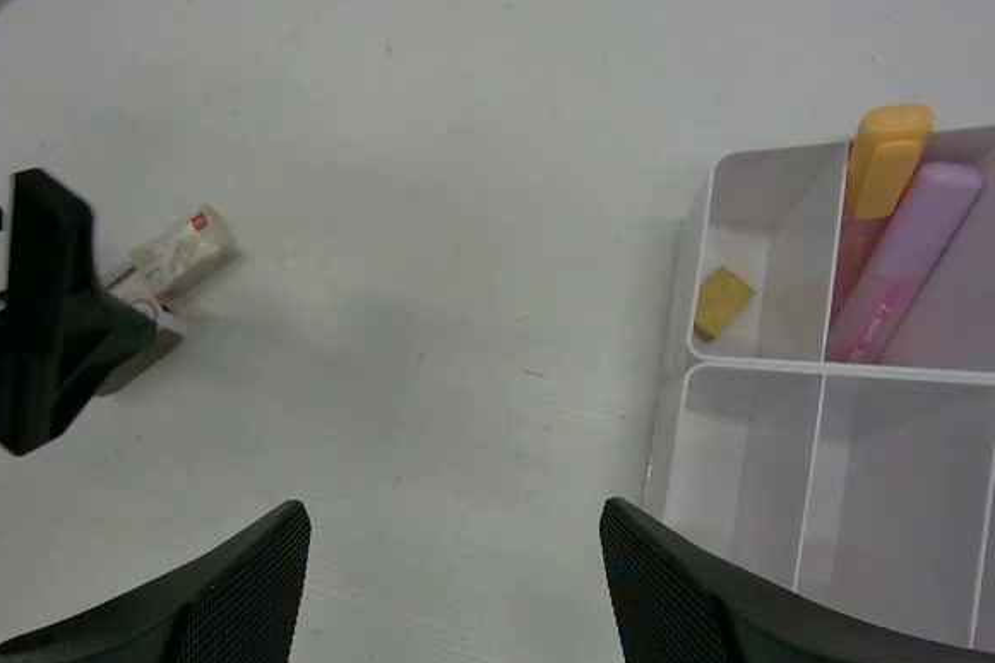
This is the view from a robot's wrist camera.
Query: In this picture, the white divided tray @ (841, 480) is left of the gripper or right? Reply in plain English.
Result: In the photo, the white divided tray @ (841, 480) is found to the right of the gripper.
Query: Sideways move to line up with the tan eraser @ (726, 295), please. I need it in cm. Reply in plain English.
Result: Measured left/right from the fingertips, the tan eraser @ (726, 295) sits 13.6 centimetres right.
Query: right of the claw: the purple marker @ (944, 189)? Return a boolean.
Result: true
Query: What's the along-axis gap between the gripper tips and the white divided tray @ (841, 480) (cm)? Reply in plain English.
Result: In the gripper's forward direction, the gap from the tips to the white divided tray @ (841, 480) measures 10.8 centimetres.
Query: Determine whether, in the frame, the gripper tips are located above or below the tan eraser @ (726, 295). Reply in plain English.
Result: In the frame, the gripper tips are below the tan eraser @ (726, 295).
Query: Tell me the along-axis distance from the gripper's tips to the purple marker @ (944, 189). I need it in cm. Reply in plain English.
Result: The fingertips would draw level with the purple marker @ (944, 189) after a forward move of 14.9 centimetres.
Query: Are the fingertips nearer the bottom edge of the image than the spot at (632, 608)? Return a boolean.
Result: False.
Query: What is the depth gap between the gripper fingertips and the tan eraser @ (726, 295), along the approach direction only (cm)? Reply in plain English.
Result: The forward offset of the tan eraser @ (726, 295) from the gripper's fingertips along the tool axis is 18.3 centimetres.
